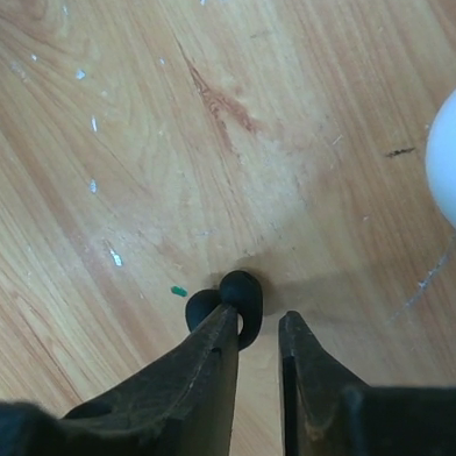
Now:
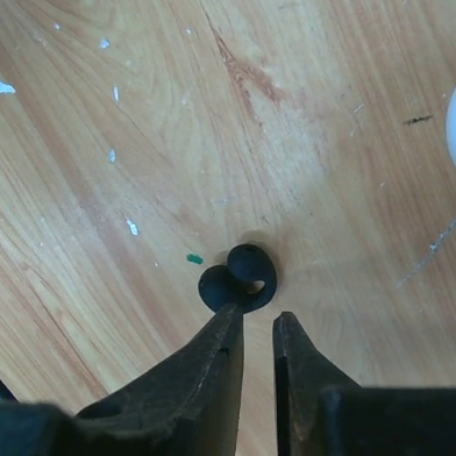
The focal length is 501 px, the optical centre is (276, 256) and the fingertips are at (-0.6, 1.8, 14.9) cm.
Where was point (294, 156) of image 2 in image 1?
[274, 188]
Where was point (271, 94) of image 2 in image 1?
[247, 125]
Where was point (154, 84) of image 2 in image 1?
[130, 114]
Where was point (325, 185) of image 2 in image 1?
[306, 219]
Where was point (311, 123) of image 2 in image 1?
[289, 155]
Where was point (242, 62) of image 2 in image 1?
[217, 92]
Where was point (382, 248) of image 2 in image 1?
[368, 284]
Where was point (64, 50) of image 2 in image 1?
[42, 81]
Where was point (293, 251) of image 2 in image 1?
[277, 286]
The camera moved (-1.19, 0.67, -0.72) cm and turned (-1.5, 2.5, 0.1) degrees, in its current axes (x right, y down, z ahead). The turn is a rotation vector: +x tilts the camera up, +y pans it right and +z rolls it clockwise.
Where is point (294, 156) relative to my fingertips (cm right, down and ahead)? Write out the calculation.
Match in image 1: (274, 188)
Lens distortion: small
With the camera's turn undone = (274, 188) rotated by (1.5, -2.5, -0.1) degrees = (252, 175)
Parallax in x = 252 - 294 = -42 px
Pixels from centre = 252 - 276 = -24 px
Depth = (focal length × move right - pixels from centre × move ahead) / parallax = (501 × (-1.19) - (-24) × (-0.72)) / (-42) = (-596.19 - 17.28) / (-42) = -613.47 / (-42) = 14.6 cm
Right of the camera = (x - centre x) × depth / focal length = (294 - 276) × 14.6 / 501 = 0.5 cm
Down from the camera = (y - centre y) × depth / focal length = (156 - 256) × 14.6 / 501 = -2.9 cm
Offset = (right, down, depth) - fingertips = (0.5, -2.9, 14.6) - (-0.6, 1.8, 14.9) = (1.1, -4.7, -0.3) cm
Would closing now pinch that exact spot? no
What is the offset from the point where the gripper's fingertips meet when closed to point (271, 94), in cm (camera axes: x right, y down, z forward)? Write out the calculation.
Match in image 1: (247, 125)
Lens distortion: small
With the camera's turn undone = (247, 125) rotated by (1.5, -2.5, -0.1) degrees = (224, 110)
Parallax in x = 224 - 271 = -47 px
Pixels from centre = 224 - 276 = -52 px
Depth = (focal length × move right - pixels from centre × move ahead) / parallax = (501 × (-1.19) - (-52) × (-0.72)) / (-47) = (-596.19 - 37.44) / (-47) = -633.63 / (-47) = 13.5 cm
Right of the camera = (x - centre x) × depth / focal length = (271 - 276) × 13.5 / 501 = -0.1 cm
Down from the camera = (y - centre y) × depth / focal length = (94 - 256) × 13.5 / 501 = -4.4 cm
Offset = (right, down, depth) - fingertips = (-0.1, -4.4, 13.5) - (-0.6, 1.8, 14.9) = (0.5, -6.2, -1.4) cm
Would closing now pinch that exact spot? no
